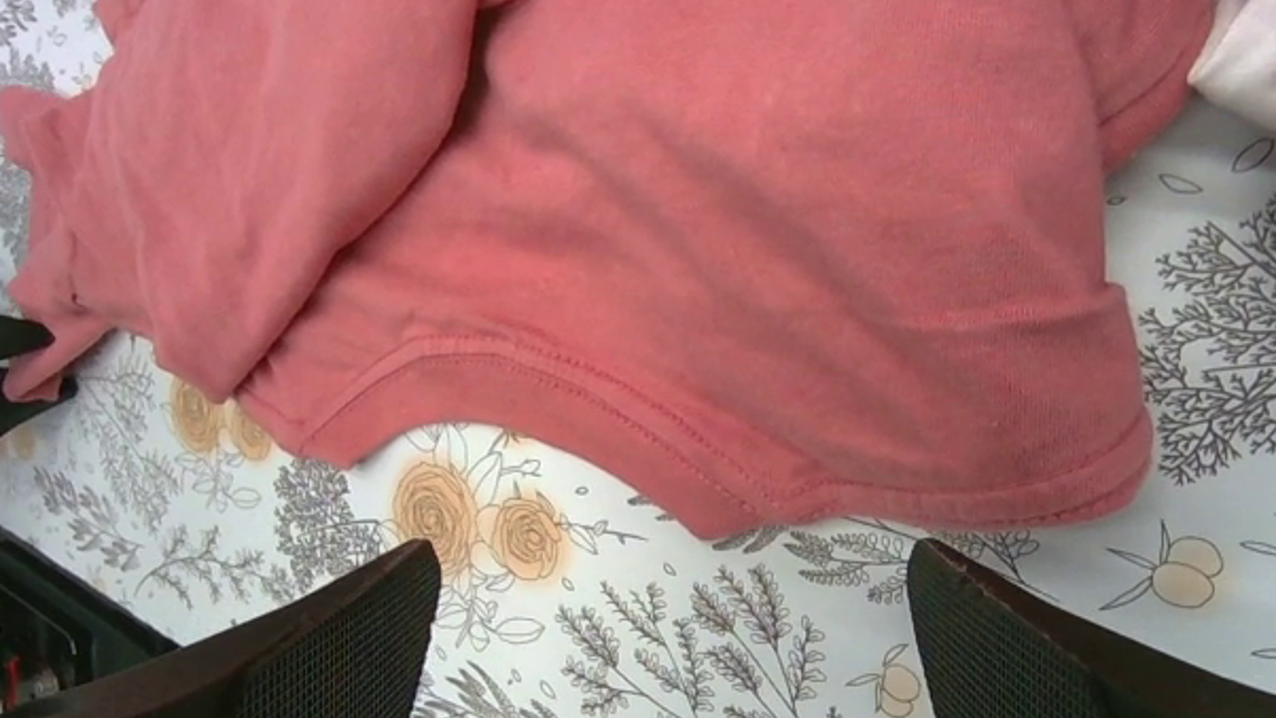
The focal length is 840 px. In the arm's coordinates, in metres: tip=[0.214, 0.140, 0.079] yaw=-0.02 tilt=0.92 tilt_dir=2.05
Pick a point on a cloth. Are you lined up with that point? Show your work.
Cloth: pixel (666, 206)
Spot straight below the gripper: (815, 506)
Offset right in the image ~ -0.021 m
Offset up in the image ~ 0.069 m
Image right, in the arm's axes = (cos(yaw), sin(yaw)) = (cos(-0.02), sin(-0.02)) = (1.000, -0.020)
Image up, in the arm's axes = (-sin(yaw), cos(yaw)) = (0.020, 1.000)
Move = offset right * image right + offset up * image up = -0.021 * (1.000, -0.020) + 0.069 * (0.020, 1.000) = (-0.020, 0.069) m
Goal = tip + move = (0.214, 0.140) + (-0.020, 0.069) = (0.194, 0.209) m
Distance to move = sqrt((-0.020)**2 + 0.069**2) = 0.072 m
Lined up (within 0.02 m)? 0.072 >= 0.02, so no
